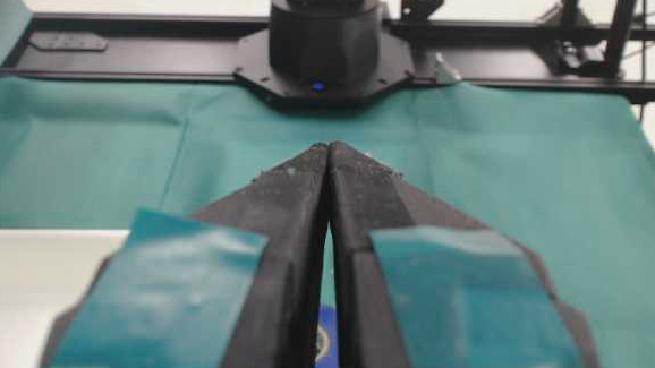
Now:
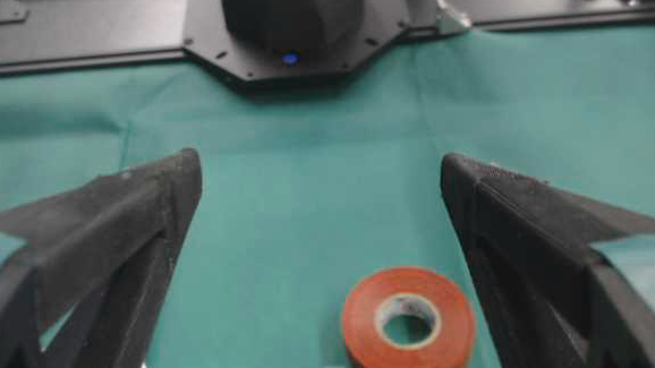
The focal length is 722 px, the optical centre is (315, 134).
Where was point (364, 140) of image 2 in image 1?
[371, 145]
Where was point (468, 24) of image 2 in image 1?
[459, 78]
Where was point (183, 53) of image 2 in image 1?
[233, 78]
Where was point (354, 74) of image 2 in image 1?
[367, 103]
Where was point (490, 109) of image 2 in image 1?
[471, 135]
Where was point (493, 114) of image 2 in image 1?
[473, 139]
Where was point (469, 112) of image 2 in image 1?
[455, 136]
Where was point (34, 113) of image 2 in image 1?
[112, 107]
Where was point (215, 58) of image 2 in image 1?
[260, 81]
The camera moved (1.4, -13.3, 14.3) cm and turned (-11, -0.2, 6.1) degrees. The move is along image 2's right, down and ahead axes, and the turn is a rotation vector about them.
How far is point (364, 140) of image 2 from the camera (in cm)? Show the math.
In image 1: (371, 145)
Lens distortion: small
Without the rotation = (371, 145) rotated by (11, 0.2, -6.1) degrees = (368, -1)
Parallax in y = -1 - 140 = -141 px
Pixels from centre = -1 - 134 = -135 px
Depth = (focal length * move down - pixels from centre * move ahead) / parallax = (722 * (-13.3) - (-135) * 14.3) / (-141) = (-9602.6 - (-1930.5)) / (-141) = -7672.1 / (-141) = 54.4 cm
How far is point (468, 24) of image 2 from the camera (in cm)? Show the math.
In image 1: (459, 78)
Lens distortion: small
Without the rotation = (459, 78) rotated by (11, 0.2, -6.1) degrees = (452, -81)
Parallax in y = -81 - 24 = -105 px
Pixels from centre = -81 - 134 = -215 px
Depth = (focal length * move down - pixels from centre * move ahead) / parallax = (722 * (-13.3) - (-215) * 14.3) / (-105) = (-9602.6 - (-3074.5)) / (-105) = -6528.1 / (-105) = 62.2 cm
